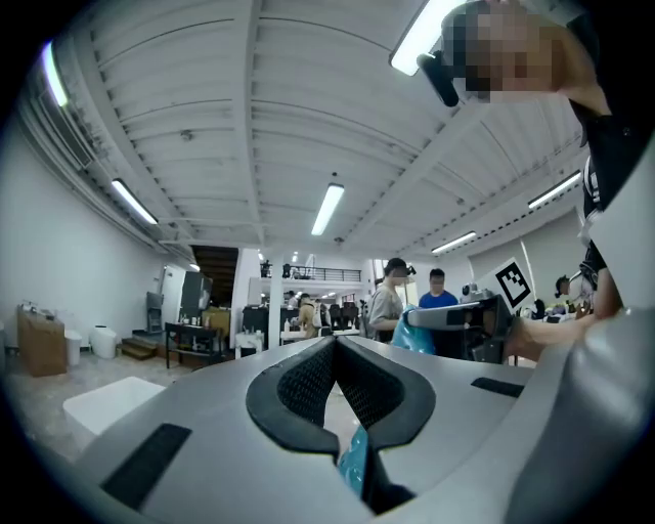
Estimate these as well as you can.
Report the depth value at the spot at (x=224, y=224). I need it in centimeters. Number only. 274.0
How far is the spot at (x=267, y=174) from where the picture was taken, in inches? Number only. 68.5
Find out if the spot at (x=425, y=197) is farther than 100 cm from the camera yep
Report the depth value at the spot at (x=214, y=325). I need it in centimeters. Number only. 249.5
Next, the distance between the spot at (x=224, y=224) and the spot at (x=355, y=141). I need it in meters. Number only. 2.823
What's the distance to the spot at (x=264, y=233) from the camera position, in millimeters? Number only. 3195
